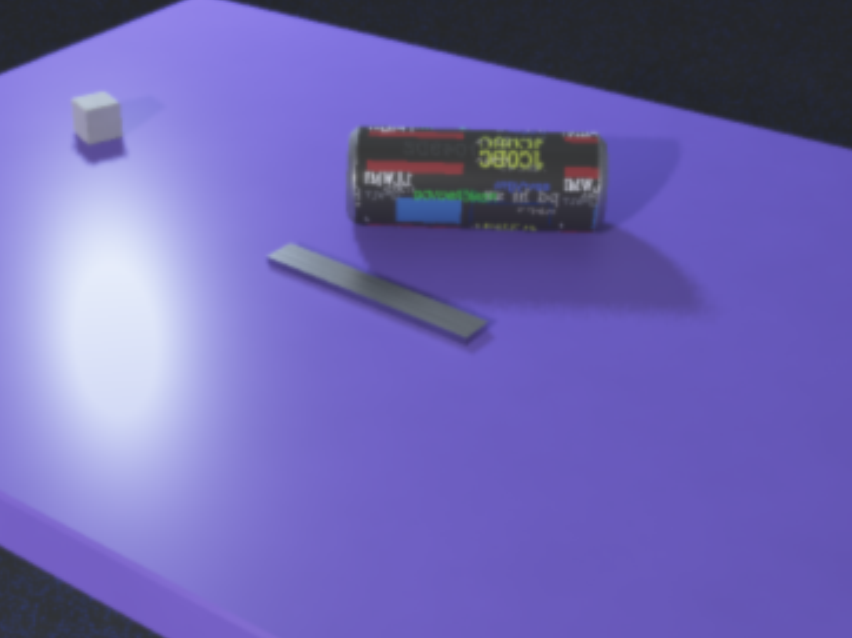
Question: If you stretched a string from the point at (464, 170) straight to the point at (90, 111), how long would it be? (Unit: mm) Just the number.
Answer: 249

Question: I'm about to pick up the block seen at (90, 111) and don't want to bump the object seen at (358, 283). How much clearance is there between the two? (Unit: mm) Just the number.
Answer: 180

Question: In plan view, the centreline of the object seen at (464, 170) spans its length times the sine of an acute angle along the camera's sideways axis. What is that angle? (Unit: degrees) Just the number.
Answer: 90

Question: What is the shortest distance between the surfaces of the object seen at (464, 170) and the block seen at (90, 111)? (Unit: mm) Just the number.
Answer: 165

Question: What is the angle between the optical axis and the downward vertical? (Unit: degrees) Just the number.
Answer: 59

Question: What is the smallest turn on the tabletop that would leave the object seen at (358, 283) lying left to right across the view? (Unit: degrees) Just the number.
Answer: 36

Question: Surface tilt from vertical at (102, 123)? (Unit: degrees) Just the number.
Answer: 0

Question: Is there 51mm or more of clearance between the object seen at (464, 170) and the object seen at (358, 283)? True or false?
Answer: false

